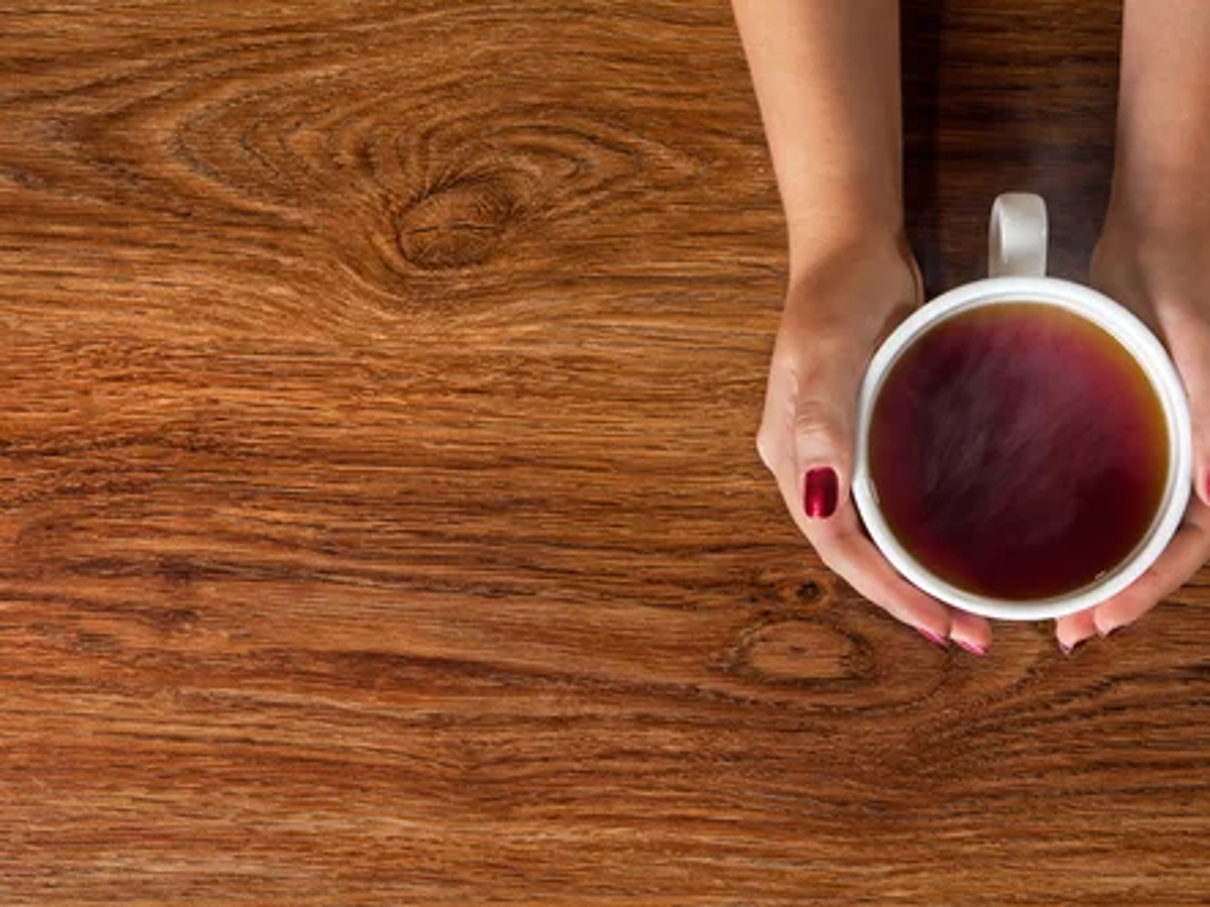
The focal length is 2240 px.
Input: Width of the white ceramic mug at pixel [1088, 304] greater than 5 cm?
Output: Yes
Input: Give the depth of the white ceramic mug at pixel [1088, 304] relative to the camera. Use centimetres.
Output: 75.4
